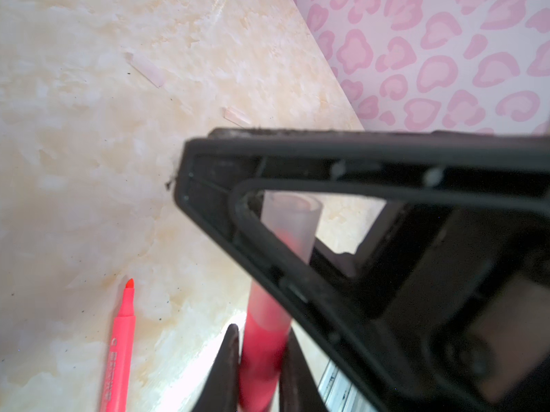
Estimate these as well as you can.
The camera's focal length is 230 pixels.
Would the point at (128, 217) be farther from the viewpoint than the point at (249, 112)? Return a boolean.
false
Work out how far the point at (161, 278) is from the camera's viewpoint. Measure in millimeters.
about 202 millimeters
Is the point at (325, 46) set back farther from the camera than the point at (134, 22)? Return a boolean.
true
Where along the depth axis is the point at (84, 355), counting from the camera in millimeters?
about 155 millimeters
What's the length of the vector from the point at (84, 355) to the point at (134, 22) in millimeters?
about 322 millimeters
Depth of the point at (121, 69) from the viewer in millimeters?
about 234 millimeters
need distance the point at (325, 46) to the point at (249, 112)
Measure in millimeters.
about 421 millimeters
